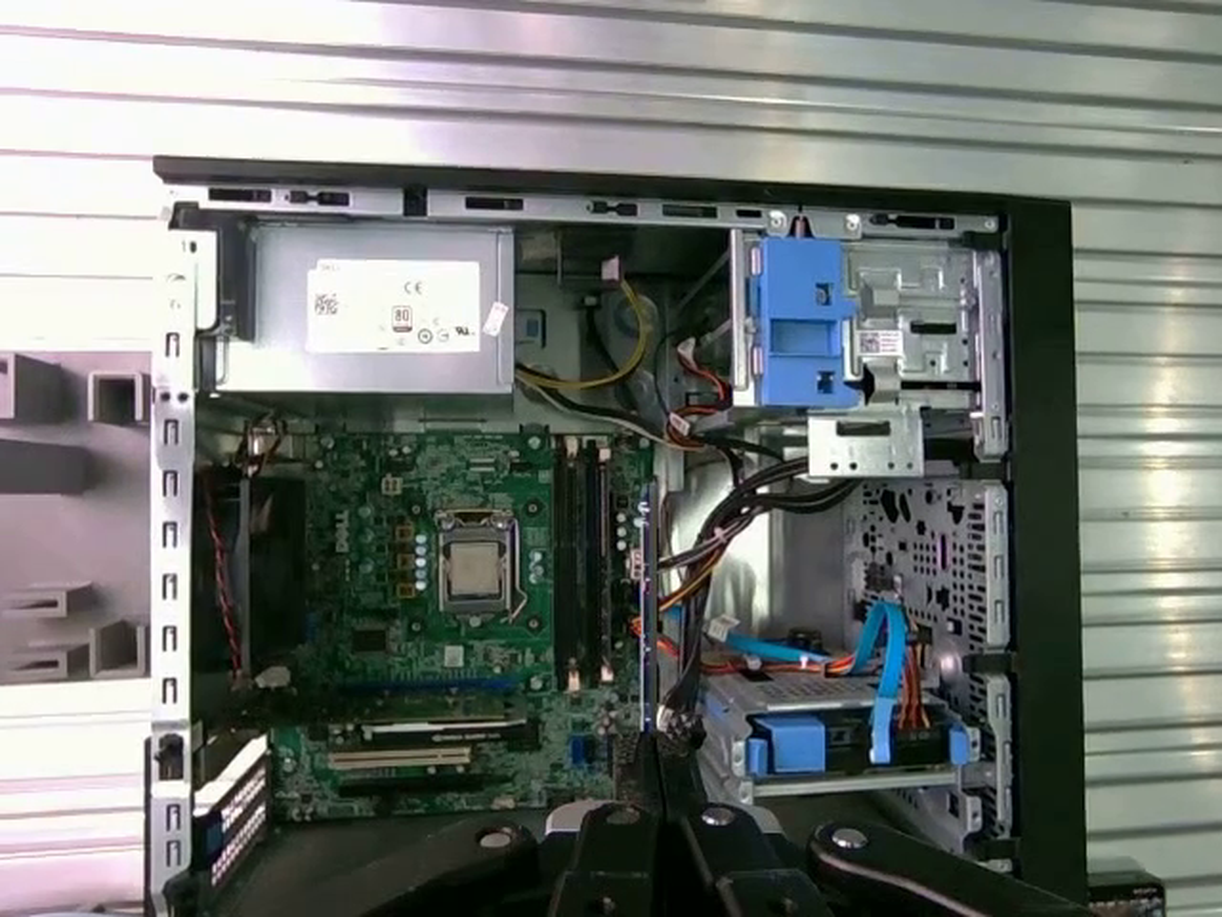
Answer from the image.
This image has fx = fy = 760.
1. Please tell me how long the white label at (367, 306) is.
around 7.9 cm
